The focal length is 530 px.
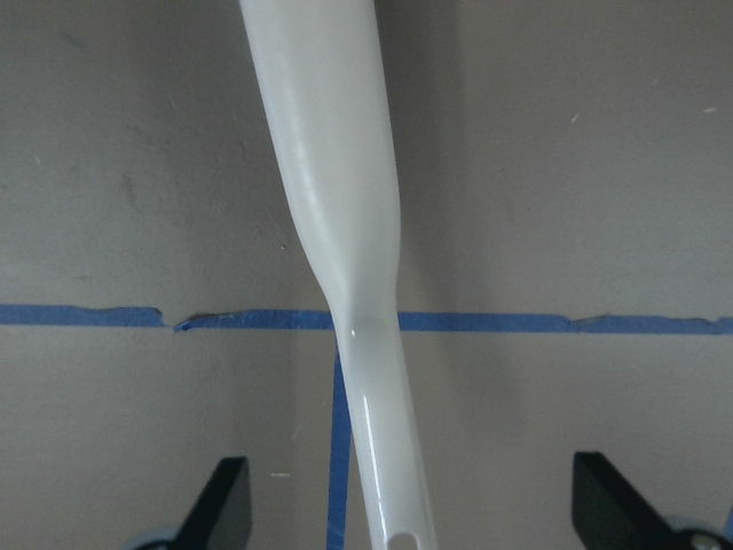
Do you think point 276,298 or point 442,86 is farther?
point 276,298

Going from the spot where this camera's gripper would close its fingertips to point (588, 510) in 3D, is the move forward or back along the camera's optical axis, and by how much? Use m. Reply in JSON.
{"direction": "back", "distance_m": 0.025}

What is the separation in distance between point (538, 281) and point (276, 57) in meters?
0.16

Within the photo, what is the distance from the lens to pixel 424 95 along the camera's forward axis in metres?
0.22

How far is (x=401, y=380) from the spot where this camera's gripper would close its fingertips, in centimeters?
3.8

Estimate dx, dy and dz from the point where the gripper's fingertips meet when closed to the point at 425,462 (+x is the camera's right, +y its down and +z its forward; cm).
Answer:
(1.8, 4.0, 12.1)

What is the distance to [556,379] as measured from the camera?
271 millimetres

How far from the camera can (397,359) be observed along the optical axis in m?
0.19

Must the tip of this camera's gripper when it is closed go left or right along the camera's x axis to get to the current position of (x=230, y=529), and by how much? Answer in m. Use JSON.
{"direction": "left", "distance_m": 0.045}

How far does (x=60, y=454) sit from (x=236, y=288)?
12.7 cm

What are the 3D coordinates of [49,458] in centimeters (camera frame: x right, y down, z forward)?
(-15.9, 9.1, 26.4)

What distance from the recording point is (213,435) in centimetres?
26.7

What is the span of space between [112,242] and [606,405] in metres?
0.25

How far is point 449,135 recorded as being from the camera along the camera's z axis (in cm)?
22.4

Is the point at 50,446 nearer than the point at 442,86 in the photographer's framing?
No

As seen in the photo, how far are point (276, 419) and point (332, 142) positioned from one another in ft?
0.50

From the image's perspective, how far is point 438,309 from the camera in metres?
0.25

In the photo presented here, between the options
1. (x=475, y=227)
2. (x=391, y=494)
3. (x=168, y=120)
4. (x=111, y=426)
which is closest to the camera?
(x=391, y=494)

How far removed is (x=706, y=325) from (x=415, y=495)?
178mm

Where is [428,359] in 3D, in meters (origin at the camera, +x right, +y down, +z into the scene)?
(0.030, 0.040, 0.260)

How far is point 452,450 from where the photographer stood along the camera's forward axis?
280 mm

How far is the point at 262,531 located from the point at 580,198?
0.777 feet

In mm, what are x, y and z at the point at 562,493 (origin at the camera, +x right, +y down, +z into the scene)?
(109, 121, 297)

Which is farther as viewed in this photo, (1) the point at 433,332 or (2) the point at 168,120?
(1) the point at 433,332

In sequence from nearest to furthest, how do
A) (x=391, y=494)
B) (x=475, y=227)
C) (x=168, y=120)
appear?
(x=391, y=494)
(x=168, y=120)
(x=475, y=227)

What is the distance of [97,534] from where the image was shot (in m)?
0.28

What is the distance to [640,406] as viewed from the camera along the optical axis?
280mm
